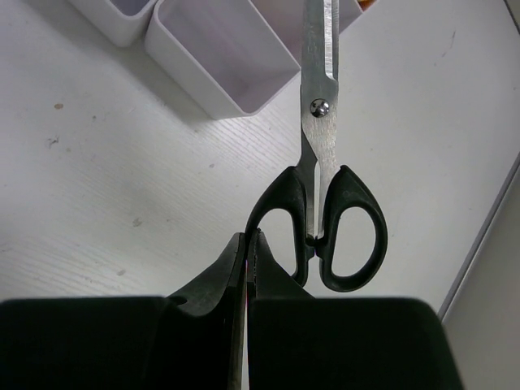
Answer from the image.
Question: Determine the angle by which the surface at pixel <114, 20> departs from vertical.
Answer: 1 degree.

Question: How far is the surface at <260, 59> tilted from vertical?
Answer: 3 degrees.

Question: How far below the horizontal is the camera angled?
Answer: 62 degrees.

